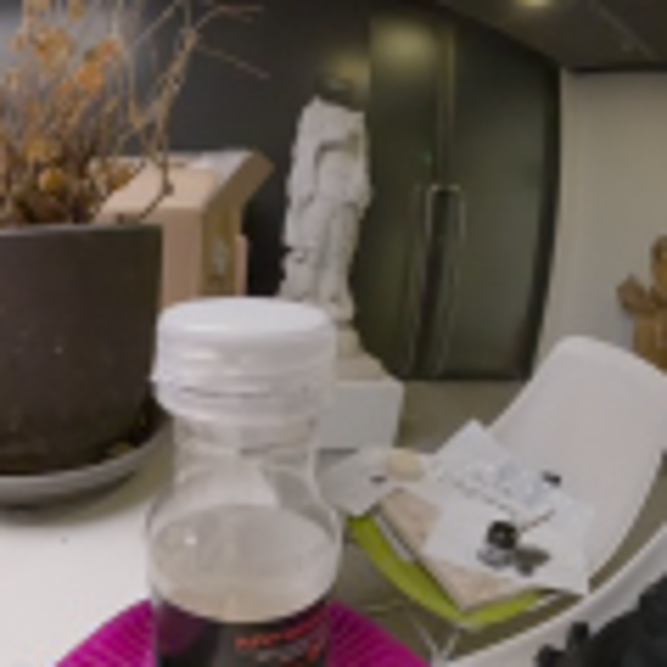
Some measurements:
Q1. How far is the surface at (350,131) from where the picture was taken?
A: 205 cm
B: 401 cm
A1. A

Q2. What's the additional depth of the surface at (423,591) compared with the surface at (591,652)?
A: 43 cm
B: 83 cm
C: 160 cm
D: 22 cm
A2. D

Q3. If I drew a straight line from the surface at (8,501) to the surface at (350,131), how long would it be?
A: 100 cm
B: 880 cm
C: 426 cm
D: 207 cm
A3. D

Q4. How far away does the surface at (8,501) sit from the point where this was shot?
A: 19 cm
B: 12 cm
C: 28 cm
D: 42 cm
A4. C

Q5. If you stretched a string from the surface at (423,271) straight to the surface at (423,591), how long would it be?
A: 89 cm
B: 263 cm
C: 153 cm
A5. B

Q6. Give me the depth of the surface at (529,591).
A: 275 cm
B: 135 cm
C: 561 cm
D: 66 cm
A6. D

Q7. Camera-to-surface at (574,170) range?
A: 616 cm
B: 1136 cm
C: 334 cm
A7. C

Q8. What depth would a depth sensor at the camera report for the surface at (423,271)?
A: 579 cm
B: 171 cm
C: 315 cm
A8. C

